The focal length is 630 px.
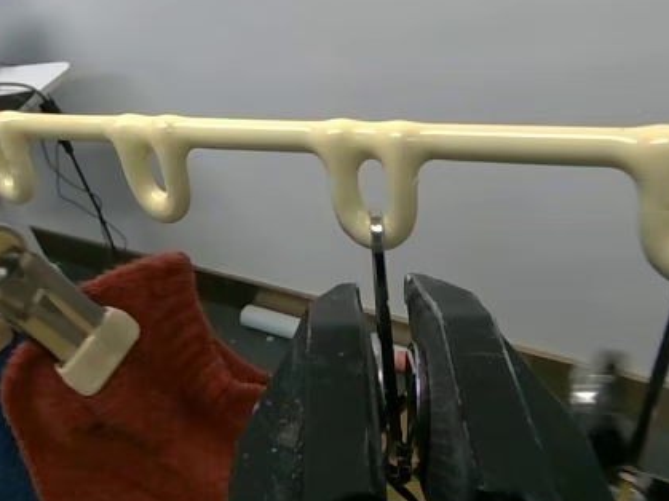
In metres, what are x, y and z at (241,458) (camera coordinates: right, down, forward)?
(-0.010, 0.022, 0.066)

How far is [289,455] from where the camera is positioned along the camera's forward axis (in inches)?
2.48

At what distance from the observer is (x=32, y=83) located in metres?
0.991

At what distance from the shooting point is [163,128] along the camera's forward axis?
0.116 meters

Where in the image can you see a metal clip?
(382, 334)

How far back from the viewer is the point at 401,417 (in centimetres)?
8.4

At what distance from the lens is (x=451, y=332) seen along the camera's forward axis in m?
0.077

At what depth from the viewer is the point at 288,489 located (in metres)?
0.060

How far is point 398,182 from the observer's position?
0.341ft

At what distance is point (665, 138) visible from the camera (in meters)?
0.092

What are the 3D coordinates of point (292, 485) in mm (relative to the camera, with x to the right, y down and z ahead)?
(-4, 23, 60)
